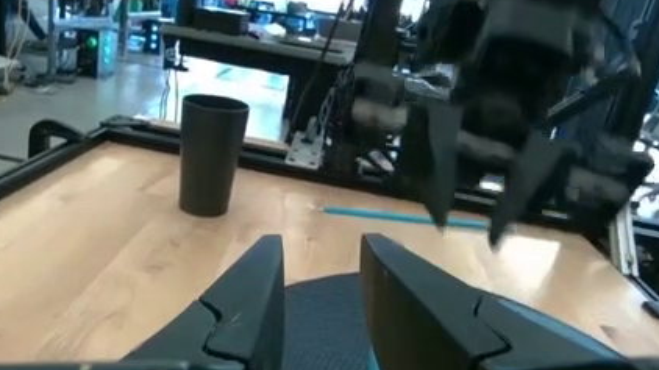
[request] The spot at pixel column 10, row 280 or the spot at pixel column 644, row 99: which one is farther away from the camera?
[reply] spot at pixel column 644, row 99
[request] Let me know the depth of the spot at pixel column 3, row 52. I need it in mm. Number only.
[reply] 4011
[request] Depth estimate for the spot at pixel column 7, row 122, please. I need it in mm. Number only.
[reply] 3145
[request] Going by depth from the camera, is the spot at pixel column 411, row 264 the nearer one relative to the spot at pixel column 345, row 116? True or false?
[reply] true
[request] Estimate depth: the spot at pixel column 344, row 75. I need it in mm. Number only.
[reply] 737
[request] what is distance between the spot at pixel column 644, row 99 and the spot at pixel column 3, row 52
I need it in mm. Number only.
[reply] 4732
